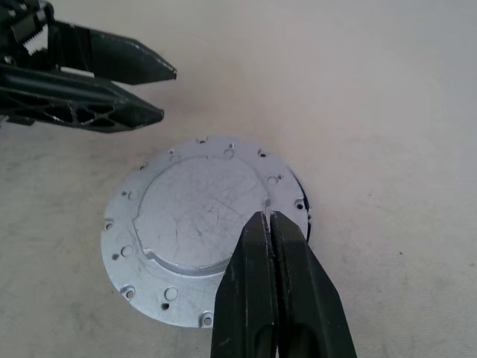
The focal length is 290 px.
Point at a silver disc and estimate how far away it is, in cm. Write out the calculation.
Location: (177, 212)
Edge pixels: (122, 294), (272, 154)
Apparent span = sqrt((272 - 122)^2 + (294 - 154)^2) = 205 px
Real span ≈ 9.3 cm
Distance from the camera = focal length * real span / apparent span = 290 * 9.3 / 205 = 13.2 cm
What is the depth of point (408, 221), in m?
0.147
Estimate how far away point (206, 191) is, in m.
0.134
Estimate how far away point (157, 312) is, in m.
0.112
